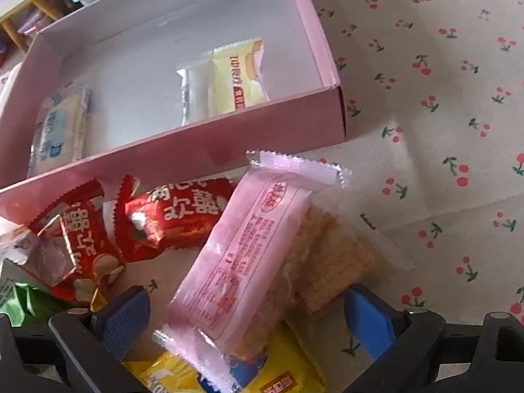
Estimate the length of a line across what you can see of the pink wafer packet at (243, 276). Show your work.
Physical span ≈ 9.9 cm
Edges: (195, 368), (305, 159)
Span in pixels = sqrt((305 - 195)^2 + (368 - 159)^2) = 236 px
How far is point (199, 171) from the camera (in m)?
0.22
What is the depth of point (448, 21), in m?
0.23
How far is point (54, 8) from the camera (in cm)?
100.5
